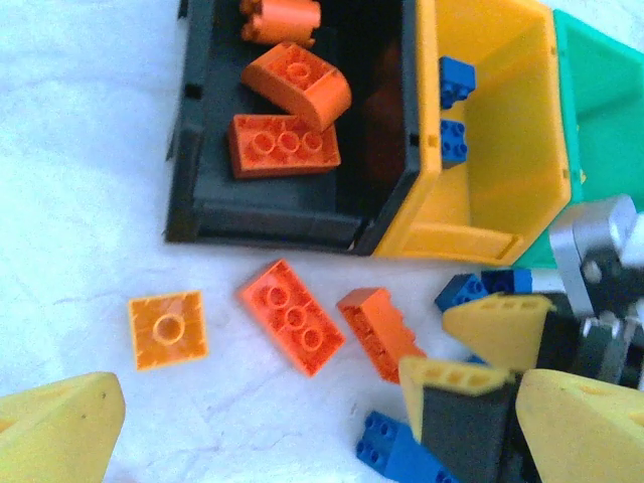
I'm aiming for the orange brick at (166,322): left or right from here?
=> Left, no doubt.
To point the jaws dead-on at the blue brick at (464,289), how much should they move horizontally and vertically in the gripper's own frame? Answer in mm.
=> Shift 108 millimetres right and 84 millimetres down.
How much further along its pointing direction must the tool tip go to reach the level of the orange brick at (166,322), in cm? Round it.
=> 8 centimetres from the fingertips.
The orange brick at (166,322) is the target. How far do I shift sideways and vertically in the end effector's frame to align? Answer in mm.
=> Shift 70 millimetres left and 41 millimetres down.
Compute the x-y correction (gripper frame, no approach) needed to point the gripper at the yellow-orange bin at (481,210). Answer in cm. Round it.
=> It's 13 centimetres right and 4 centimetres down.
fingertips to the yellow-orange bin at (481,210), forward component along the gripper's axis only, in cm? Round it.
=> 22 centimetres ahead.
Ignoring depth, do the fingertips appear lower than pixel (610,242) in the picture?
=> Yes.
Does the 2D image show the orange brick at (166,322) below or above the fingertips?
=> In the 2D image, the orange brick at (166,322) is above the fingertips.
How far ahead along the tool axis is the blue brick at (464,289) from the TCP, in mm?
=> Roughly 175 millimetres.
